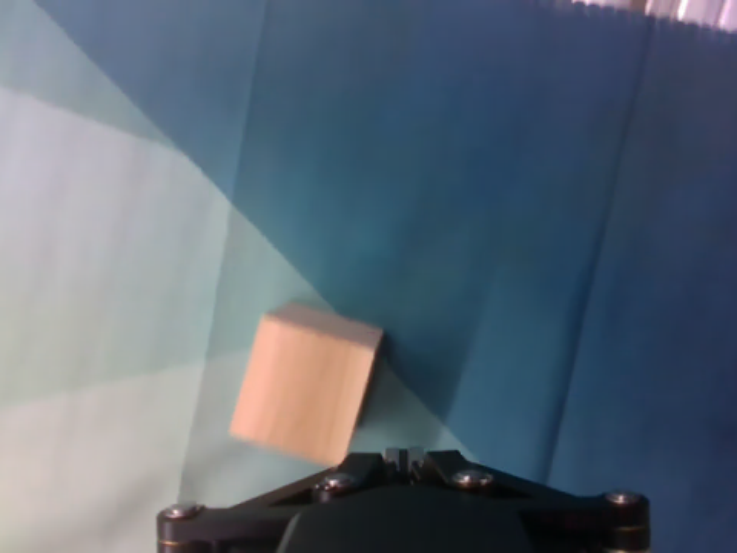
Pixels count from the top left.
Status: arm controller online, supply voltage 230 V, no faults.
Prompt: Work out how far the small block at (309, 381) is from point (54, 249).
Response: 17.4 cm

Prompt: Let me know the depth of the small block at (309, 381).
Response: 33.6 cm

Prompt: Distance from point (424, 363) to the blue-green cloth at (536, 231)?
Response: 9.6 cm

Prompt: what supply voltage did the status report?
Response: The status reported a supply voltage of 230 V.

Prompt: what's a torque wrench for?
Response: It tightens a bolt or nut to a specific torque so it isn't too loose or too tight.

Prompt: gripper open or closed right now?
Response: The gripper looks closed, with its fingertips together or nearly so.

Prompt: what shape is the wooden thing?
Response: It's a boxy block with flat faces and straight edges.

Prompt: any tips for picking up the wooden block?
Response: Line the jaws up with two opposite side faces and grip it firmly before lifting.

